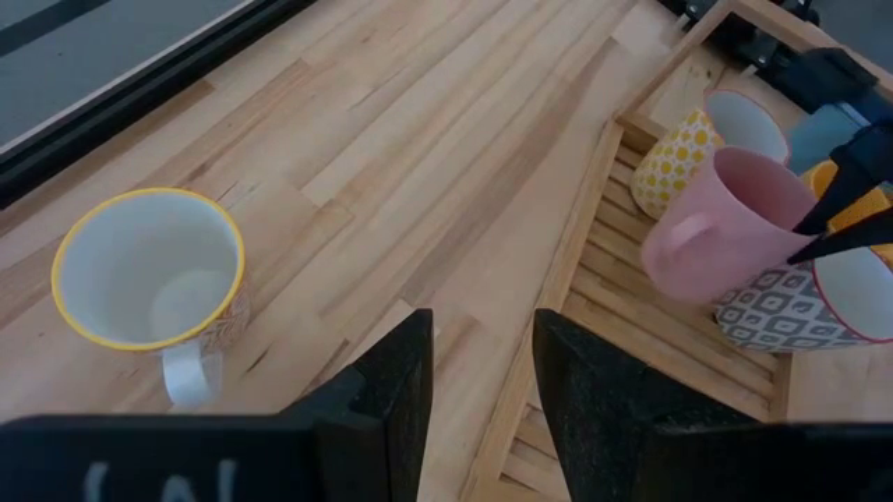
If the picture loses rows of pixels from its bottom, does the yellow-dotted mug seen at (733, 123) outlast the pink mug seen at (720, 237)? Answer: yes
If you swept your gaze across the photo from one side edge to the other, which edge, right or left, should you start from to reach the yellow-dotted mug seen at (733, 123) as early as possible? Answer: right
